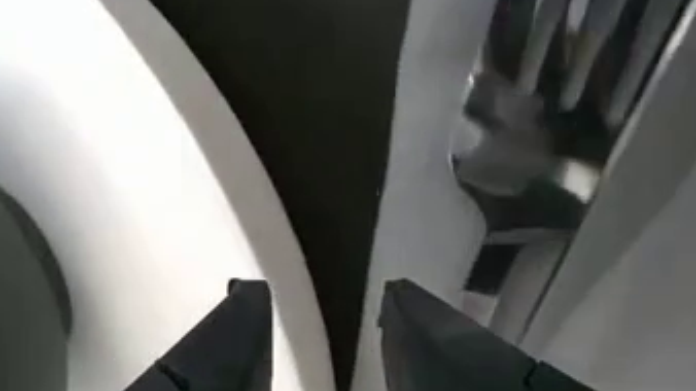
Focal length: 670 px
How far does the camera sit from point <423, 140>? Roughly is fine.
11 cm
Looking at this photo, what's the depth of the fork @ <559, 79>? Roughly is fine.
10 cm
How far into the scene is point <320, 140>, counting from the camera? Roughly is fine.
13 cm
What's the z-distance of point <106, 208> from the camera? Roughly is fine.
18 cm
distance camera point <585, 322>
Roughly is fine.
12 cm
